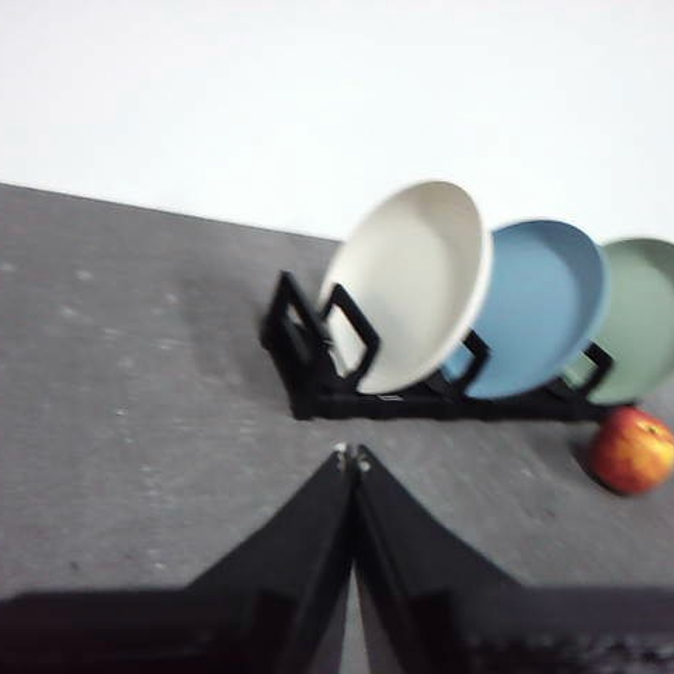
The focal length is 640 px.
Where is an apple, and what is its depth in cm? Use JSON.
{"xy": [636, 450], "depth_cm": 56.3}
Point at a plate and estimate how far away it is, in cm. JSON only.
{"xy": [414, 263], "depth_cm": 58.9}
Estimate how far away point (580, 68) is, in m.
0.907
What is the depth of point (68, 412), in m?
0.440
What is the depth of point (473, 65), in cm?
84.7
